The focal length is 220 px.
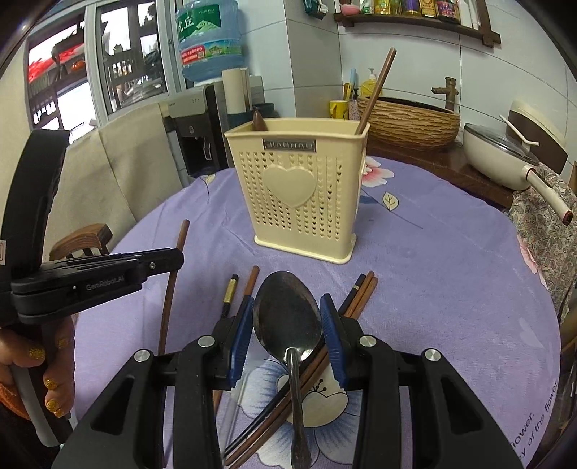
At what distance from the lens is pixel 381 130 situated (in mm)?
601

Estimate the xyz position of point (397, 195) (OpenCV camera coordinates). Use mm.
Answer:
(200, -73, 369)

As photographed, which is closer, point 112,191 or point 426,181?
point 426,181

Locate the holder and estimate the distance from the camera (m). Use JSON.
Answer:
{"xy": [299, 187], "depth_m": 0.217}

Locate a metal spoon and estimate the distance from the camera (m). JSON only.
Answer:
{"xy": [287, 317], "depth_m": 0.110}

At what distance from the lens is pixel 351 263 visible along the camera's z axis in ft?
0.852

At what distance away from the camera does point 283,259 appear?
0.277m

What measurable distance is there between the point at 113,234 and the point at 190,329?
0.897 metres

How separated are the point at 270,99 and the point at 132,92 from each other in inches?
26.21

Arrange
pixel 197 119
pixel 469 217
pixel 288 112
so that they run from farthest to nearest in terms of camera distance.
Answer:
pixel 288 112, pixel 197 119, pixel 469 217

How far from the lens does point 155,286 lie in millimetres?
257

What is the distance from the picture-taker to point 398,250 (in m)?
0.267

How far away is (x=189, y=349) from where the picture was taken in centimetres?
6.7

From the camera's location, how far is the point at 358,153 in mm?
173

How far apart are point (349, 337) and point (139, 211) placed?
1072mm

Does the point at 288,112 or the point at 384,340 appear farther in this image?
the point at 288,112

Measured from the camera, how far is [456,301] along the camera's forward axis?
18.8 centimetres

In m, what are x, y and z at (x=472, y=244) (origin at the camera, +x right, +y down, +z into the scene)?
(0.272, 0.012, 0.246)

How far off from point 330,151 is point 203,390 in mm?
184
